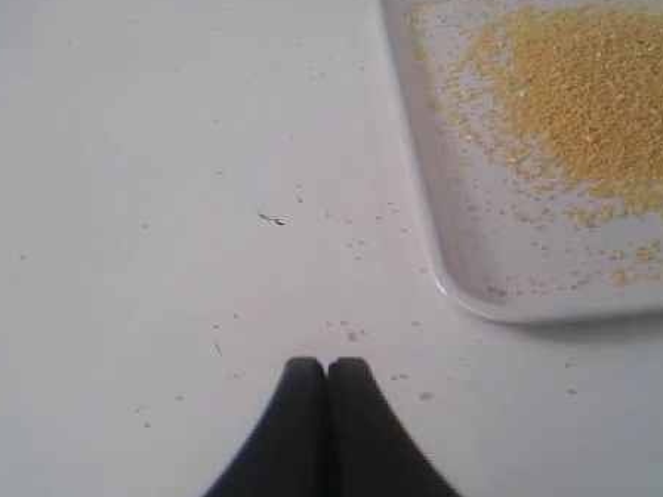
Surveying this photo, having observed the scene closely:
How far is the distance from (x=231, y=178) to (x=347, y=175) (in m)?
0.056

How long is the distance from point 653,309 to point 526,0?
224 millimetres

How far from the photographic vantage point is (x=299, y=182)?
34.2cm

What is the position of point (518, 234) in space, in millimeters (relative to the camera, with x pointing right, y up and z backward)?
(78, 6, -305)

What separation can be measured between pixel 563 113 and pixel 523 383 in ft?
0.490

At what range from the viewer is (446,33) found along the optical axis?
0.407m

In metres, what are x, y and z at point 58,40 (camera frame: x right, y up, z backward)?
(-0.172, 0.131, -0.453)

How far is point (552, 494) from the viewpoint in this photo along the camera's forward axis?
0.235 m

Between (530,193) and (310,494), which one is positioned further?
(530,193)

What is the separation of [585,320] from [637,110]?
12.6 centimetres

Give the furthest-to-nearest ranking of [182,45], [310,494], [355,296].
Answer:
1. [182,45]
2. [355,296]
3. [310,494]

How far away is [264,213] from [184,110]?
97 millimetres

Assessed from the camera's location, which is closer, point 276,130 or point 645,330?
point 645,330

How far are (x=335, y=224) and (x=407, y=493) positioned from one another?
0.246 metres

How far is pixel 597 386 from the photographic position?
0.847 ft

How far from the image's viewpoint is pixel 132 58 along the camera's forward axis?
1.413 feet

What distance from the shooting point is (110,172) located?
0.360 m

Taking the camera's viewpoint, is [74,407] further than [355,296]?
No

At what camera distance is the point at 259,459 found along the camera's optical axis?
3.37 inches

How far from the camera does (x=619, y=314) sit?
269 millimetres

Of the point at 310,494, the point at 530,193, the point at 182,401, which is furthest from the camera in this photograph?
the point at 530,193

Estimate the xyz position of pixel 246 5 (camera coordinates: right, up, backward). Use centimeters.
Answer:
(-5.4, 15.6, -45.9)

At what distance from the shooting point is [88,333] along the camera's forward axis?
0.294 m
